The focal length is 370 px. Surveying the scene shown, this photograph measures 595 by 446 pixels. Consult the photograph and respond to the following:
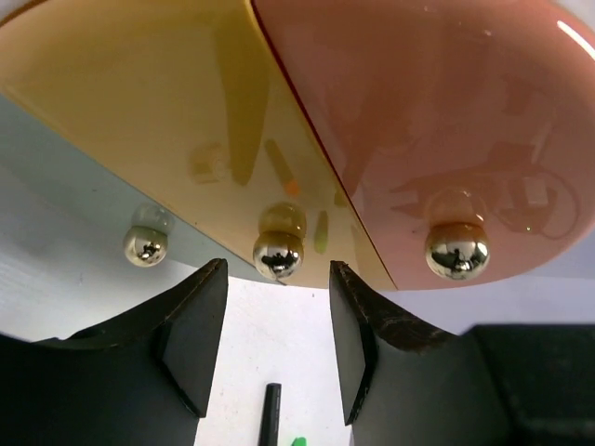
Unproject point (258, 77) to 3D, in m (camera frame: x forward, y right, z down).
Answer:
(0.080, -0.007, -0.033)

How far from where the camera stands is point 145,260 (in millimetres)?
190

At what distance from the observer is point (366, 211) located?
5.21 inches

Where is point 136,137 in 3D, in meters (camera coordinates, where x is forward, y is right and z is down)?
(0.107, -0.045, -0.026)

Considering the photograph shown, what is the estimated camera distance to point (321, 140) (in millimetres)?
98

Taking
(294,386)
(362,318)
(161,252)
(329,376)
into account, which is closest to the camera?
(362,318)

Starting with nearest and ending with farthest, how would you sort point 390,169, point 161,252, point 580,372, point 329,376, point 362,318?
1. point 580,372
2. point 362,318
3. point 390,169
4. point 161,252
5. point 329,376

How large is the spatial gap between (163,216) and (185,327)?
0.092 meters

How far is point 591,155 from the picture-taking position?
9.3 centimetres

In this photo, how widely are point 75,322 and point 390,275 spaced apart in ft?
0.623

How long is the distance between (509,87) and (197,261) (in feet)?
0.645

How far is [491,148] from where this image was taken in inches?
3.72

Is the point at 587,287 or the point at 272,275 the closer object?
the point at 272,275

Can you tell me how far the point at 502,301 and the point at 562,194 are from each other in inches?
35.97

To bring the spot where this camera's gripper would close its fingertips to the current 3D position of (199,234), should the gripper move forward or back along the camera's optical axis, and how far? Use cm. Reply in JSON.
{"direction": "forward", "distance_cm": 3.8}

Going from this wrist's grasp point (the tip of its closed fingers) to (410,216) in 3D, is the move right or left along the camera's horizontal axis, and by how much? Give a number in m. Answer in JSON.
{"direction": "right", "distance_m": 0.048}

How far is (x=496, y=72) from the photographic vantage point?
75 mm

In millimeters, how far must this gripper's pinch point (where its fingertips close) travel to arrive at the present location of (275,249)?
10

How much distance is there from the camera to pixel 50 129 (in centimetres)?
11.2

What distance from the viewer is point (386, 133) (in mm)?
93

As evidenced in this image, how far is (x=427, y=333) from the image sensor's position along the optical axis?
7.4 centimetres

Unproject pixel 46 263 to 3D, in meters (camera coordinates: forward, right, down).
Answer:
(0.205, -0.138, 0.021)

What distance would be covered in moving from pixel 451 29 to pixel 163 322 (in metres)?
0.084

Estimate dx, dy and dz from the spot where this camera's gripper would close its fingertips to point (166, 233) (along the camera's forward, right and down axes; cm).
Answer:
(4.4, -6.0, -1.3)

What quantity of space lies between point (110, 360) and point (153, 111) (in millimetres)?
65

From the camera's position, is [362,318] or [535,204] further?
[535,204]

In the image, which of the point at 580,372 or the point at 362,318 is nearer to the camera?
the point at 580,372
